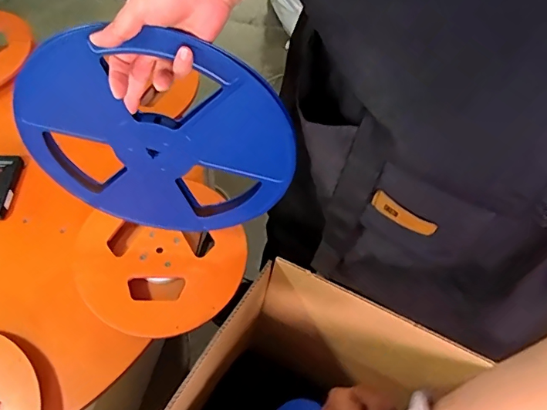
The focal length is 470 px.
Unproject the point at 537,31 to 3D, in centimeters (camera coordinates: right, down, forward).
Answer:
(10.6, -7.1, 21.2)

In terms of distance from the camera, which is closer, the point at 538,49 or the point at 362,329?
the point at 538,49

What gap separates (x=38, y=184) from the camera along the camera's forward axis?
0.786 m

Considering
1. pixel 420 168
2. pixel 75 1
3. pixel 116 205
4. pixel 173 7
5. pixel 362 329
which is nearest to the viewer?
pixel 420 168

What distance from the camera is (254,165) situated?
1.783ft

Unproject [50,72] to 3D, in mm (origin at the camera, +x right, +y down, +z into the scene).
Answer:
(-227, -135, 448)

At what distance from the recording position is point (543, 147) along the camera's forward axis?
0.237m

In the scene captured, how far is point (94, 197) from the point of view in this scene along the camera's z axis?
0.613 m

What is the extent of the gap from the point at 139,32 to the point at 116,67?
49 mm

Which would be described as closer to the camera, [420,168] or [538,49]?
[538,49]

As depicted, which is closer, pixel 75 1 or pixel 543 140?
pixel 543 140

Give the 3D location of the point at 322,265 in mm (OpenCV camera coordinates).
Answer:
(58, 78, 614)

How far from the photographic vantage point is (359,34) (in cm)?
29.1

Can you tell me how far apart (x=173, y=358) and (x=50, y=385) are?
0.516 metres

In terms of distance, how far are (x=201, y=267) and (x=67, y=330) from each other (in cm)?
23.0

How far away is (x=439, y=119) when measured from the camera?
26.4 cm

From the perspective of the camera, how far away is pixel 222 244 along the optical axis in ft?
2.405

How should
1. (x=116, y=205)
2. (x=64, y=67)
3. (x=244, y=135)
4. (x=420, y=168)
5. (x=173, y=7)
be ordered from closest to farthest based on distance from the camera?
1. (x=420, y=168)
2. (x=173, y=7)
3. (x=64, y=67)
4. (x=244, y=135)
5. (x=116, y=205)

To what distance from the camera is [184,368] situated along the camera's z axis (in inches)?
44.95

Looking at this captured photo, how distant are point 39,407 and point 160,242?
0.293 metres

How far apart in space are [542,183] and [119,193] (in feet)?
1.592

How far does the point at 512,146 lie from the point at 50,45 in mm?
396

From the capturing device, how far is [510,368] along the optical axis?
394 millimetres
